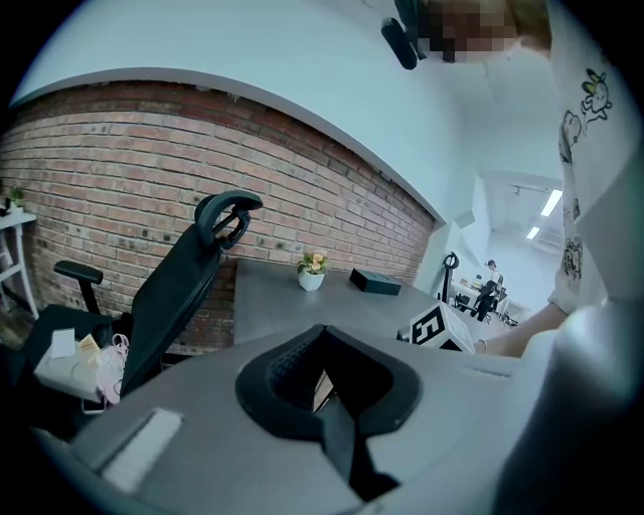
The spot at pixel [338, 120] — depth?
A. 0.353 meters B. 0.519 meters
B.
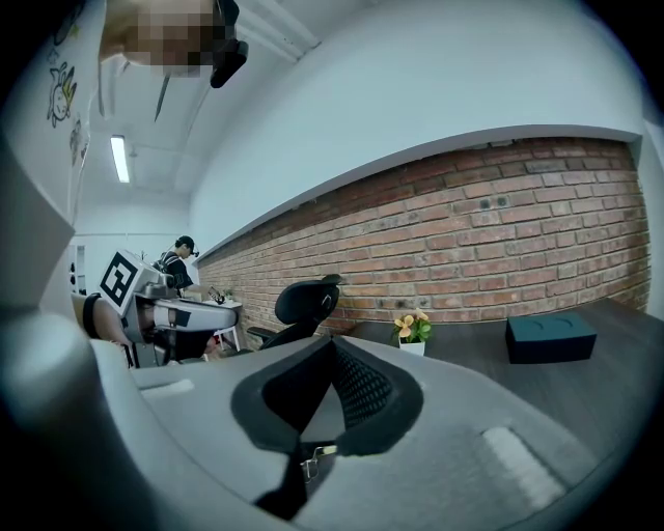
The spot at pixel [437, 204] — depth?
A. 0.521 meters B. 0.369 meters C. 0.185 meters D. 0.261 meters
A.
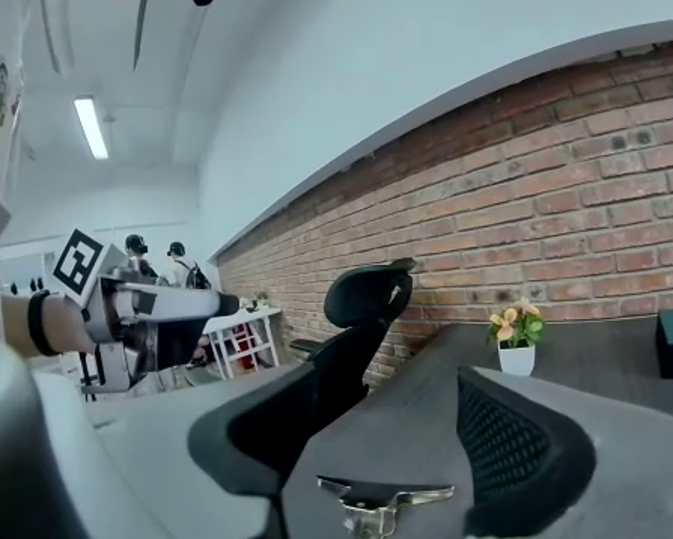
The spot at pixel [283, 121] — depth?
A. 10.498 meters B. 4.923 meters C. 2.309 meters D. 1.083 meters
D.
